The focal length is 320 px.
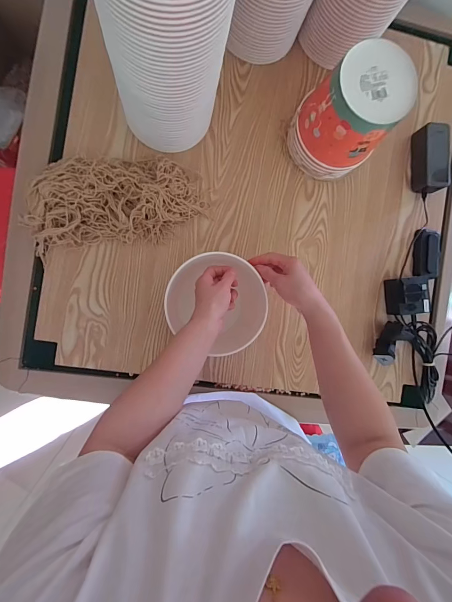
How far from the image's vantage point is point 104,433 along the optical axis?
39.5cm

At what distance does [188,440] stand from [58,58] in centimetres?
70.9

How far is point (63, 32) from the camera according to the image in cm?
60.4

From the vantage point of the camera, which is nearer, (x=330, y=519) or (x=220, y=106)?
(x=330, y=519)

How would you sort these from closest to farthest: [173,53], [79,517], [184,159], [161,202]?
1. [79,517]
2. [173,53]
3. [161,202]
4. [184,159]

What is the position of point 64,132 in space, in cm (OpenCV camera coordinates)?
(-30.3, -31.6, 60.4)

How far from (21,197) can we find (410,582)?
2.412 feet

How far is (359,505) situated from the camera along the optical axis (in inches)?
12.76

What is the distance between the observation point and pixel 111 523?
9.59 inches

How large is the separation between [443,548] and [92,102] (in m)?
0.797

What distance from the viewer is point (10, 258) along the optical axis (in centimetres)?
59.9

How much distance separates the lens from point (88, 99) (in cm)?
60.5

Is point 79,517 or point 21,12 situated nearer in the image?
point 79,517

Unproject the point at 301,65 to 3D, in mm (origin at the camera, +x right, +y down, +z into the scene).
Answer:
(157, -488, 669)

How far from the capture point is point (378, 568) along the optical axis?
236 millimetres

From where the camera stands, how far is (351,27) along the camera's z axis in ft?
1.967

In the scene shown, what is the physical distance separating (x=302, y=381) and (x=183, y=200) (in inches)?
17.19

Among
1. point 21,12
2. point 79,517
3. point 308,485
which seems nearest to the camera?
point 79,517

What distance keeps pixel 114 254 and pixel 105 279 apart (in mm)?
50

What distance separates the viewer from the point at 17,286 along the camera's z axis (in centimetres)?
59.6

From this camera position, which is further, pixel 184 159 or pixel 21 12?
pixel 21 12

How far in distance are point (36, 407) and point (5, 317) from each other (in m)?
1.232

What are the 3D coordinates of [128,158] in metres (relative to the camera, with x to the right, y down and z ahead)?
(-0.185, -0.272, 0.615)
